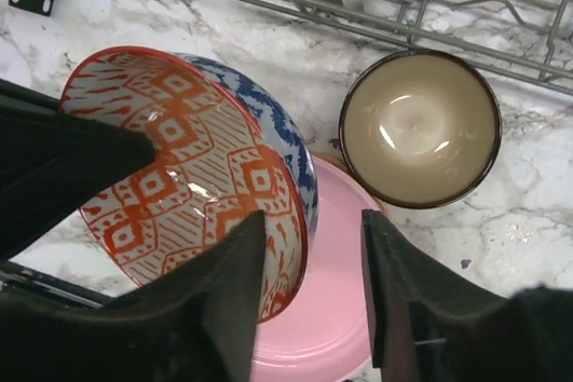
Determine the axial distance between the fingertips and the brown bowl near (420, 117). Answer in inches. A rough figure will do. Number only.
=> 7
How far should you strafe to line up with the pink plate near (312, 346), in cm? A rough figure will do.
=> left by 1
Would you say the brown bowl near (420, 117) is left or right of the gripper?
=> right
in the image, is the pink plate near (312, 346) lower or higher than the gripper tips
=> Lower
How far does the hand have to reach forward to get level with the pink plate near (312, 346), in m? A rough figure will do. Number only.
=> 0.03
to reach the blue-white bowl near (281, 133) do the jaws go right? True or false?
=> False
